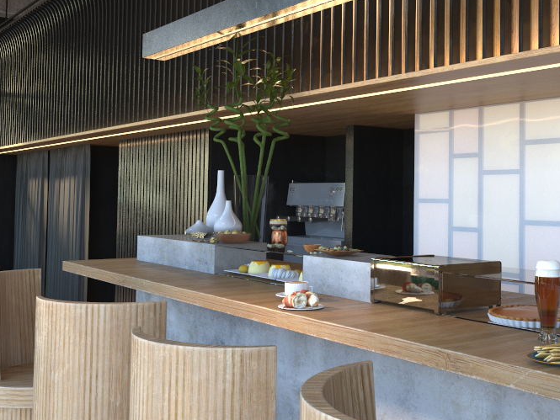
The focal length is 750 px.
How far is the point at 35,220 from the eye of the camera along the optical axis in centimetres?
1037

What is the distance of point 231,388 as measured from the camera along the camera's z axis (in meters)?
1.69

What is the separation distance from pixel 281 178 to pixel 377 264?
4.05 m

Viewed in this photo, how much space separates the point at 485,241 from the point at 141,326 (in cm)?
267

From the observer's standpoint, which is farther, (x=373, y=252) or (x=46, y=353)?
(x=373, y=252)

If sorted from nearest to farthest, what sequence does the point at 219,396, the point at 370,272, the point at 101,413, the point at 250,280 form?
the point at 219,396 → the point at 101,413 → the point at 370,272 → the point at 250,280

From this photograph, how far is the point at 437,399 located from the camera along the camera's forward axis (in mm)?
2557

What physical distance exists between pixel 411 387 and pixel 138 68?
4.52m

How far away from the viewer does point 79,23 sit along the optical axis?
770cm

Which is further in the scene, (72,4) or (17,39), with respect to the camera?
(17,39)

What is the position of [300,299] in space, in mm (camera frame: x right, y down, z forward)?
(75, 317, 2695)

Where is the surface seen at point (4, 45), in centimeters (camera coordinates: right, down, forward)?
(-355, -215, 1006)

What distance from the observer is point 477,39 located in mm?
3247

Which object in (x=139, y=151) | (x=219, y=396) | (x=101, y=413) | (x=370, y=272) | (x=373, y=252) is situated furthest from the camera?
(x=139, y=151)

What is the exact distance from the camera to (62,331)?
7.92ft

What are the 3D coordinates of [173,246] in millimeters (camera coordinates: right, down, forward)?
(-597, 201, 4350)

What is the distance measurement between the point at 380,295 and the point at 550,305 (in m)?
0.86

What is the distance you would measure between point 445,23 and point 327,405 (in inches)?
102

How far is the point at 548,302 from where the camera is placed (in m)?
2.02

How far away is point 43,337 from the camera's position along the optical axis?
8.12 feet

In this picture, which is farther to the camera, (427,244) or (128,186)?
(128,186)

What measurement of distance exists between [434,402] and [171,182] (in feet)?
15.7

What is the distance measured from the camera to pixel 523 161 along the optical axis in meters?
4.22
